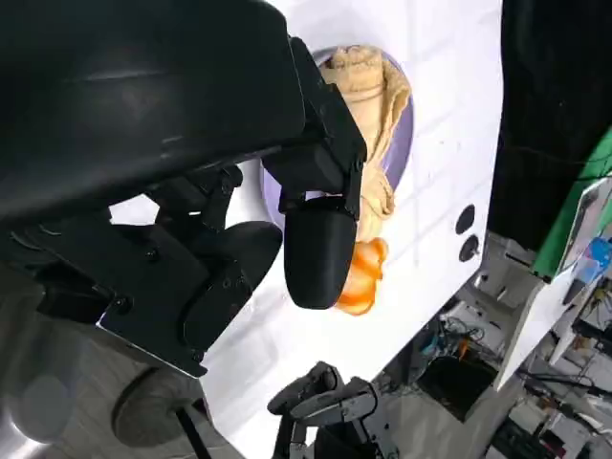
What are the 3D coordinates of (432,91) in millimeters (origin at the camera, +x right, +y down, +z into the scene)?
(147, -170, 453)

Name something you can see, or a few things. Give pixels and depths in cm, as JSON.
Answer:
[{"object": "plate", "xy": [403, 143], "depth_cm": 42.3}, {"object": "towel", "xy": [375, 105], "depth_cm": 31.0}]

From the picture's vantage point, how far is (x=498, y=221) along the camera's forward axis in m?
1.005

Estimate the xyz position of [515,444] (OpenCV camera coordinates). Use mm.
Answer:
(2455, 2568, 4463)

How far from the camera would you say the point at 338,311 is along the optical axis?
20.08 inches

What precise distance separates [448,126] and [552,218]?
21.89 inches

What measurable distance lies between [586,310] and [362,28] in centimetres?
268.2

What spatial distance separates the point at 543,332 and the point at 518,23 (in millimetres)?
1097

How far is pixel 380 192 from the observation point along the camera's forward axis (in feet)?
1.220

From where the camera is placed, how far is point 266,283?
1.300 ft

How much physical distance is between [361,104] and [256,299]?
0.220 m

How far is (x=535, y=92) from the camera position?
0.785 meters

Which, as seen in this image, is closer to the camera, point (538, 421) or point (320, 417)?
point (320, 417)

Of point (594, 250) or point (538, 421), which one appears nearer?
point (594, 250)

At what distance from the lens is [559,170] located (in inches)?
32.43

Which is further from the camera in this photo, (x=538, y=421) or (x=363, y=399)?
(x=538, y=421)

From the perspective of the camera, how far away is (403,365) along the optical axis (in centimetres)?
134.4

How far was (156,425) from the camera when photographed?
1.103m
